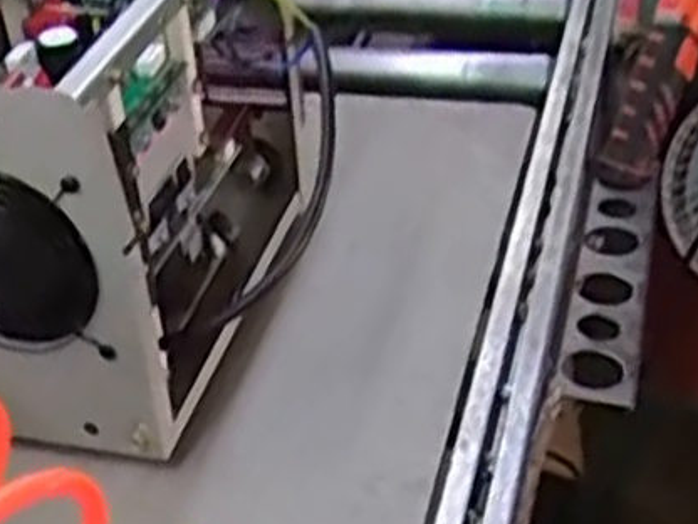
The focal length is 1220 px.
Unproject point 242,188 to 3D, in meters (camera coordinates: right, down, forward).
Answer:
(-0.079, -0.054, 0.899)

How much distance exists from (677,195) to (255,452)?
25.00 inches

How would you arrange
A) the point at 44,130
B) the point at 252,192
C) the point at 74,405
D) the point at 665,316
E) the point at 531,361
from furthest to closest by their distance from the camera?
the point at 665,316 → the point at 252,192 → the point at 531,361 → the point at 74,405 → the point at 44,130

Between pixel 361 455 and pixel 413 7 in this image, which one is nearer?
pixel 361 455

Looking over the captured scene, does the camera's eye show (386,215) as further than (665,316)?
No

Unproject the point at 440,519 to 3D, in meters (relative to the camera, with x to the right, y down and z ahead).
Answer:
(0.050, 0.141, 0.667)

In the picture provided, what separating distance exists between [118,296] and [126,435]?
0.100 metres

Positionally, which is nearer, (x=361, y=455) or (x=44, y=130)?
(x=44, y=130)

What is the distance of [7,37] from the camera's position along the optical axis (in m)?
0.734

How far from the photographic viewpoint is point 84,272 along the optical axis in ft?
2.068

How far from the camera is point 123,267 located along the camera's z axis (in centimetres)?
62.4

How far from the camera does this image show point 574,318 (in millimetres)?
842

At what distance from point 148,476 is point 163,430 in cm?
3.3

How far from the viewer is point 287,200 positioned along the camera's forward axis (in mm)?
916

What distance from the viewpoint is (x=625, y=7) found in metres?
1.132

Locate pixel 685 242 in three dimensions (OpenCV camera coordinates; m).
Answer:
(0.328, -0.018, 1.209)

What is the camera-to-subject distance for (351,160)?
92.2cm

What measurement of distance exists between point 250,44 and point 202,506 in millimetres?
357

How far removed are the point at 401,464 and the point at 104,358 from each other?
0.180 meters

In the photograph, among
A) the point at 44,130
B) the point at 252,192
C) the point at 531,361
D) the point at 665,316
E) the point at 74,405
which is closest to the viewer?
the point at 44,130

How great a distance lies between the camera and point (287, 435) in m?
0.707

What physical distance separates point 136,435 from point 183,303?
0.105 metres

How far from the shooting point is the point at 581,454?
4.523 ft
